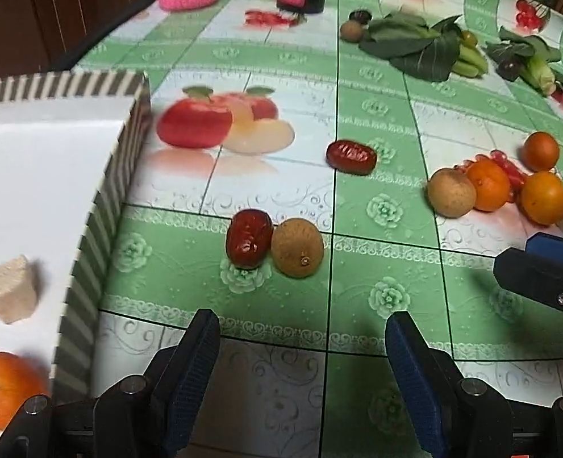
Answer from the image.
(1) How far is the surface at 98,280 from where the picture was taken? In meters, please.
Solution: 0.136 meters from the camera.
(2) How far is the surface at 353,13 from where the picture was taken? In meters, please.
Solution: 0.334 meters from the camera.
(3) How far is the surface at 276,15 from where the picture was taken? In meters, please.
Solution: 0.343 meters from the camera.
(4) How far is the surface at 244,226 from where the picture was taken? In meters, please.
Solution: 0.154 meters from the camera.
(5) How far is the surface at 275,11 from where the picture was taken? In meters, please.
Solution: 0.351 meters from the camera.
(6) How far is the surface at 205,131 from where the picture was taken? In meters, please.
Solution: 0.212 meters from the camera.
